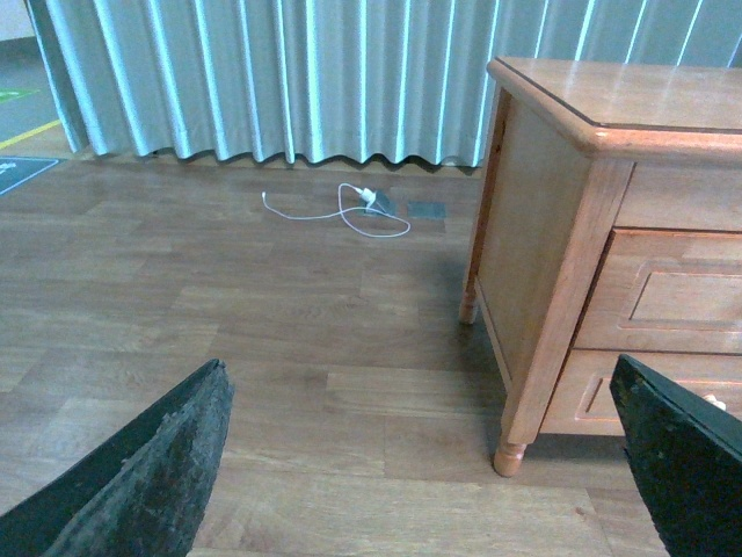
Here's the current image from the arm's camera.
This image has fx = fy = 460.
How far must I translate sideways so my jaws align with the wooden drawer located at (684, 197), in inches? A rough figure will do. right by 11
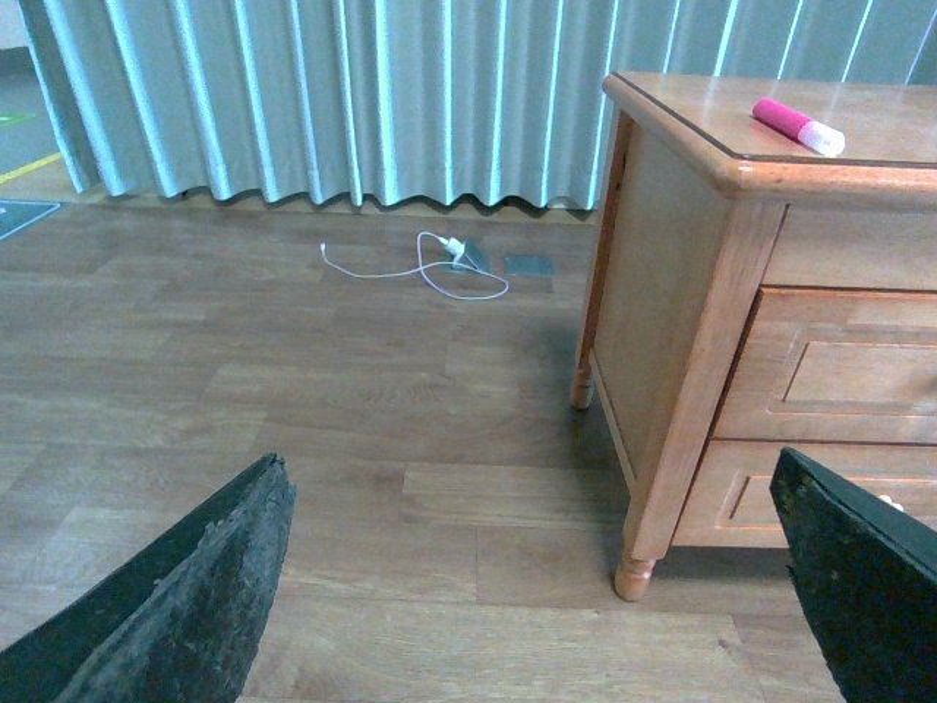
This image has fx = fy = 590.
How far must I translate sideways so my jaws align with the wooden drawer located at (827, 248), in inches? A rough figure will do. right by 10
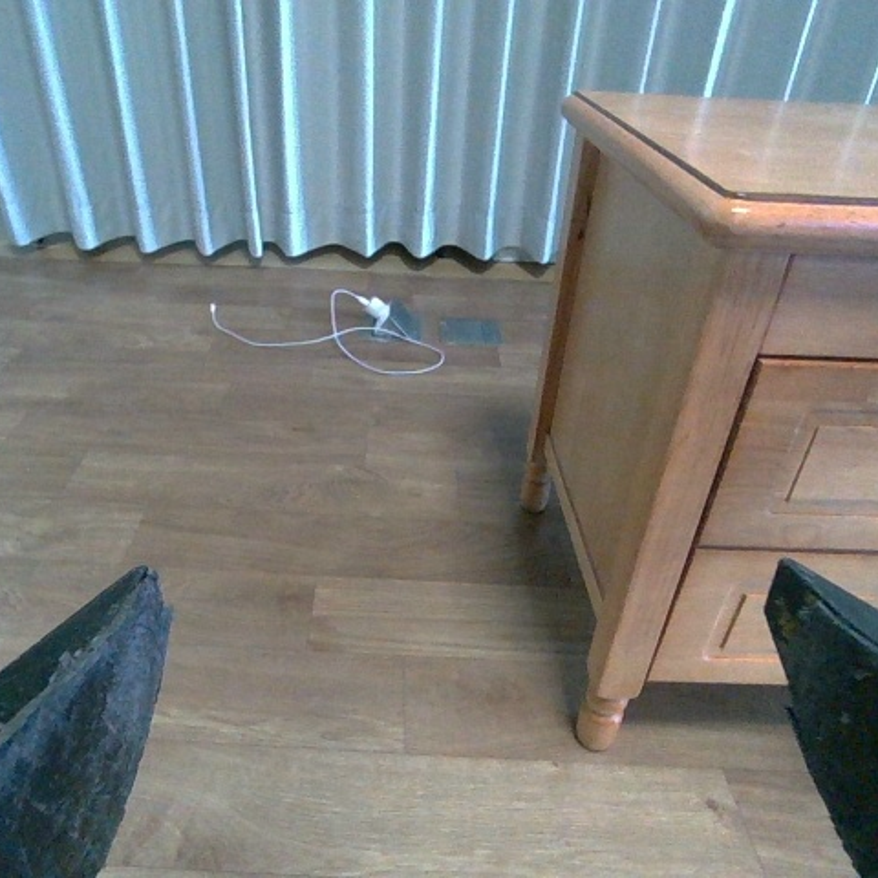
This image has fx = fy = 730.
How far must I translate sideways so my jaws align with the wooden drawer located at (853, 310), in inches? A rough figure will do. right by 10
